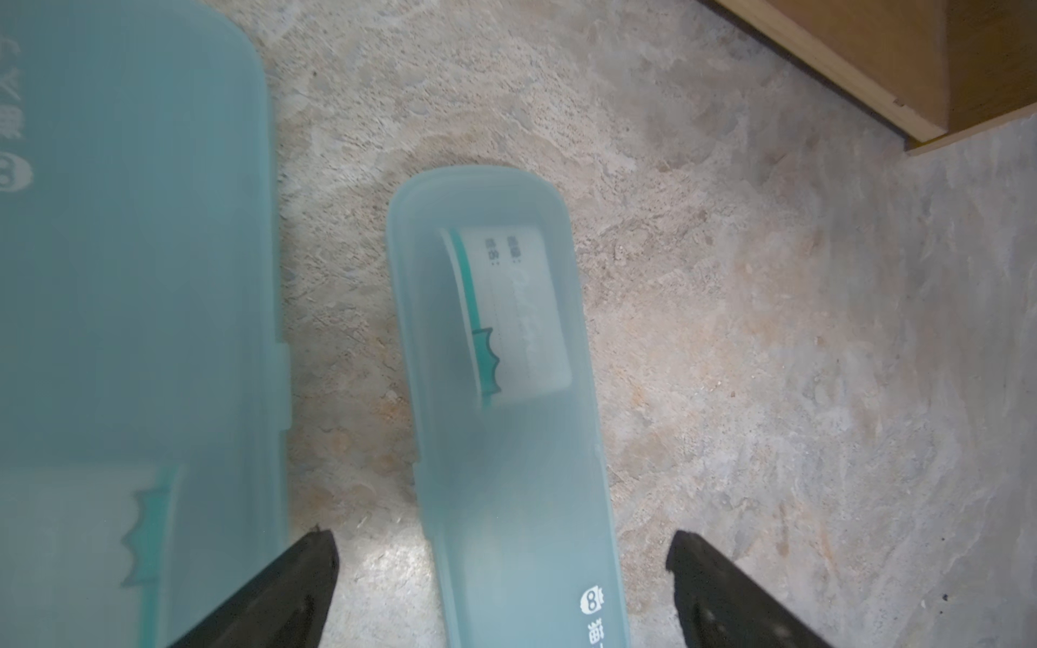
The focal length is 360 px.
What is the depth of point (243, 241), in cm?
10.7
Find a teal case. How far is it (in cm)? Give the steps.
Position in the image: (509, 471)
Endpoints: (414, 424), (595, 399)
Apparent span = sqrt((595 - 414)**2 + (424 - 399)**2) = 183 px
Actual span ~ 7.2 cm
Distance = focal length * actual span / apparent span = 360 * 7.2 / 183 = 14.2 cm
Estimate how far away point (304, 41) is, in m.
0.129
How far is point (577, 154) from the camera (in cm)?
16.8
